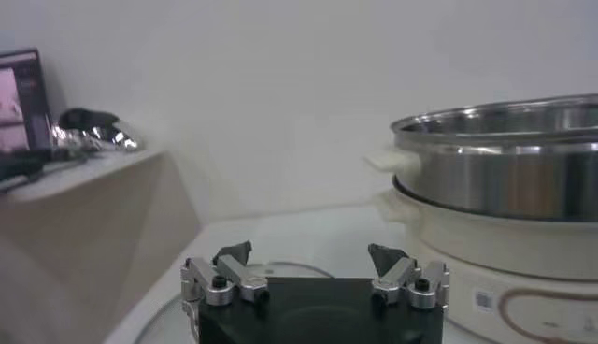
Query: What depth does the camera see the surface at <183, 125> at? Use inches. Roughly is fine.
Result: Roughly 29 in.
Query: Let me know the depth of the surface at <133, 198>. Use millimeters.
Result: Close to 807 mm.
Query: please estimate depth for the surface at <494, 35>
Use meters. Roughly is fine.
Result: About 0.63 m.
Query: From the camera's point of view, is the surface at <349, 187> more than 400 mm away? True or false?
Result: true
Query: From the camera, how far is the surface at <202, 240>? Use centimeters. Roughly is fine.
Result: I'd say 68 cm.
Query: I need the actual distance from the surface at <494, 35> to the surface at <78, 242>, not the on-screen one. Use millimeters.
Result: Looks like 1154 mm.
